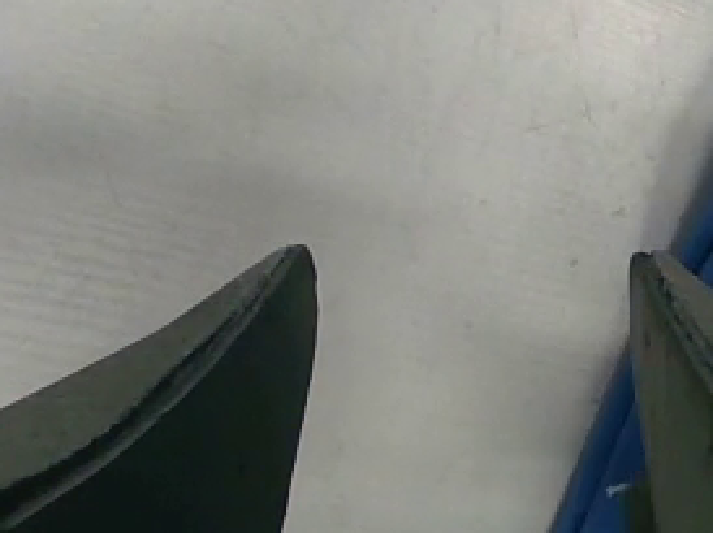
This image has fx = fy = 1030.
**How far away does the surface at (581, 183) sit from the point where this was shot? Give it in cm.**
29 cm

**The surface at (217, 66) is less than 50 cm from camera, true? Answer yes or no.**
Yes

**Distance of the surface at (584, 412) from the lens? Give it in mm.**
311 mm

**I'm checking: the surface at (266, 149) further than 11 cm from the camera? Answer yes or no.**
Yes

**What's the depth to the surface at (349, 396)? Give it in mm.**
282 mm

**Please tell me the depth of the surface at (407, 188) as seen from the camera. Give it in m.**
0.27 m

